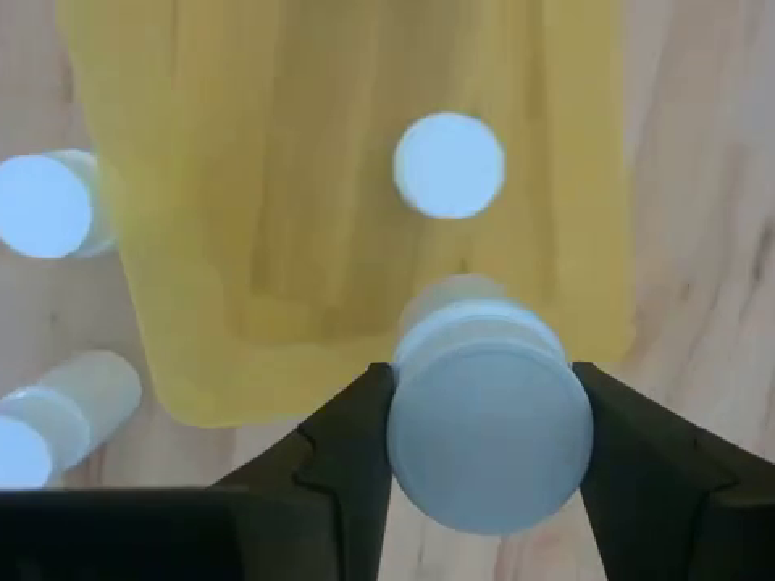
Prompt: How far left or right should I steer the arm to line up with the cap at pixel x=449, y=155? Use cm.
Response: left 0.5 centimetres

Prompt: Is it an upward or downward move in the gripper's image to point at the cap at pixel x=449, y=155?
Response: up

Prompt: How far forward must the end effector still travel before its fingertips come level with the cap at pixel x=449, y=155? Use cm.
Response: 9.0 centimetres

